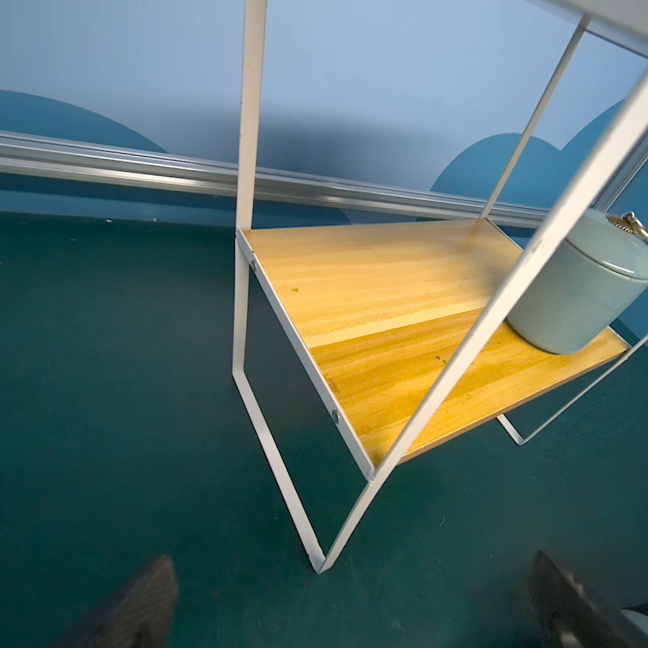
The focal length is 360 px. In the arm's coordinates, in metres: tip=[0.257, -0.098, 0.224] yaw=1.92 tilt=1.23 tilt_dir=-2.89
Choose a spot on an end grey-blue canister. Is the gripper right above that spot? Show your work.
End grey-blue canister: at (601, 268)
Going straight down, the gripper lands: below the image
Error right in the image ≈ 0.155 m
Error up in the image ≈ 0.156 m
Image right, in the arm's axes = (cos(yaw), sin(yaw)) = (cos(1.92), sin(1.92)) = (-0.342, 0.940)
Image up, in the arm's axes = (-sin(yaw), cos(yaw)) = (-0.940, -0.342)
Move = error right * image right + error up * image up = 0.155 * (-0.342, 0.940) + 0.156 * (-0.940, -0.342) = (-0.200, 0.092) m
Goal = tip + move = (0.257, -0.098) + (-0.200, 0.092) = (0.057, -0.006) m
Length of the move = sqrt((-0.200)^2 + 0.092^2) = 0.220 m
Lined up (within 0.02 m)? 0.220 >= 0.02, so no
